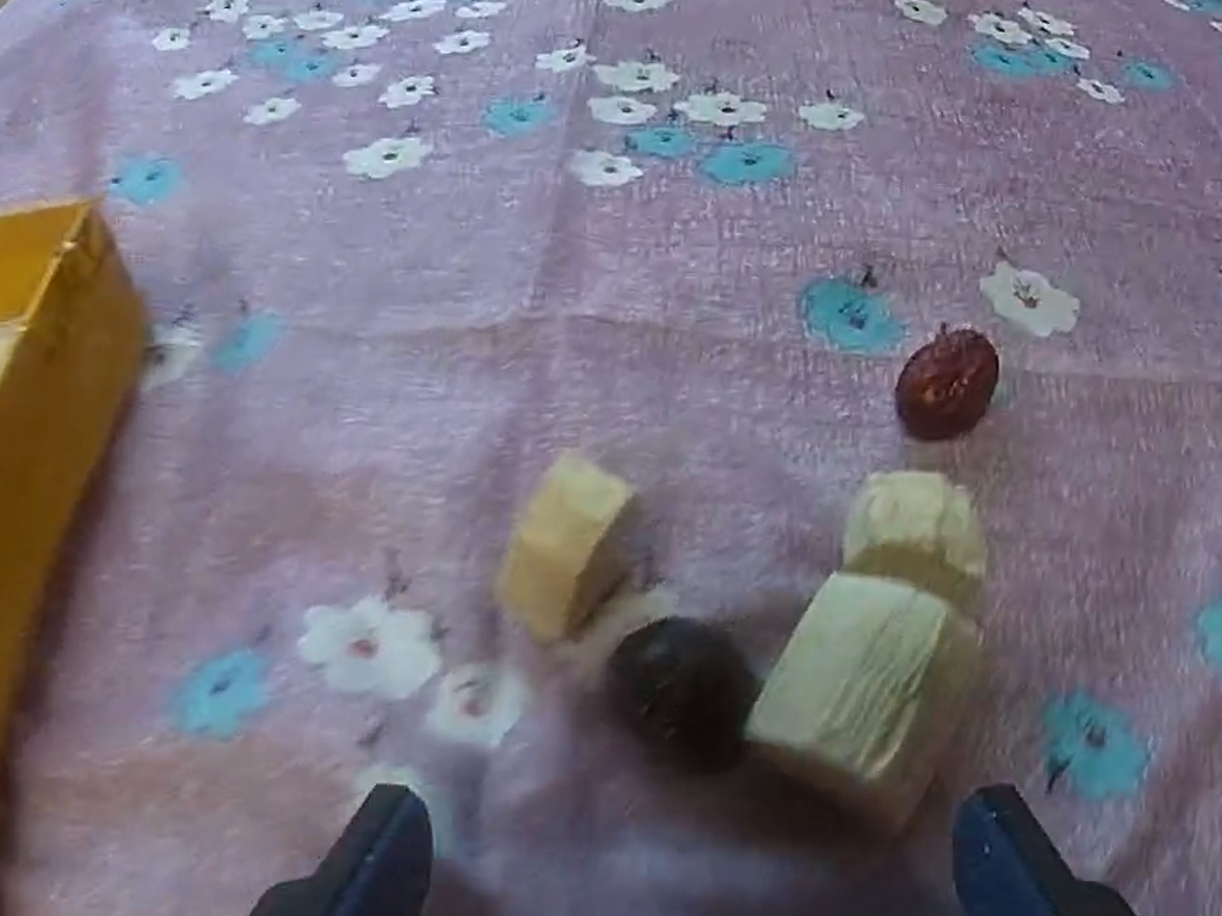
If the camera pans steadily, which direction, left or right, keeps the pale block @ (x=860, y=706) in view the longest?
Answer: Right.
Does the pale block @ (x=860, y=706) fall inside the right half of the frame?
Answer: Yes.
